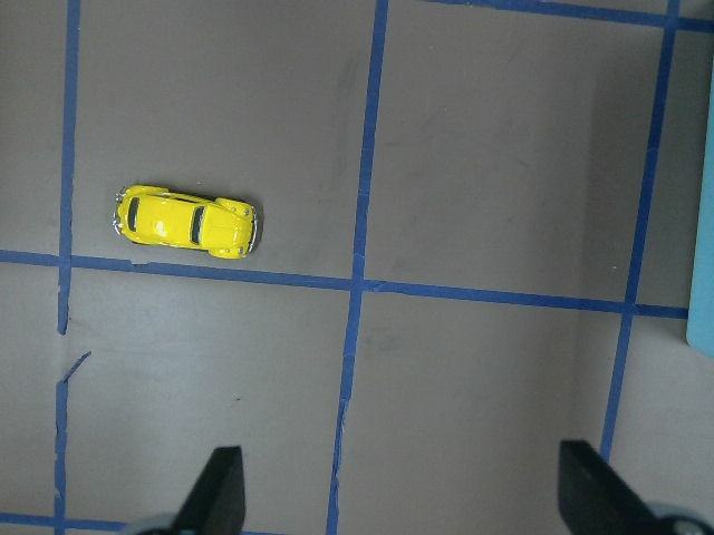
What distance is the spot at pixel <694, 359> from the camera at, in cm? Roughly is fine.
The camera is 46 cm from the spot at pixel <694, 359>.
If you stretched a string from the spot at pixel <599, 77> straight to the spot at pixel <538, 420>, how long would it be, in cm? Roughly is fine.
Just about 30 cm.
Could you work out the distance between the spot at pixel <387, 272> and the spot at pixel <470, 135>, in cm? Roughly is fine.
About 13 cm.
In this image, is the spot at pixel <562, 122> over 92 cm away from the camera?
no
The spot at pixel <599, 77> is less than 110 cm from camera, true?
yes
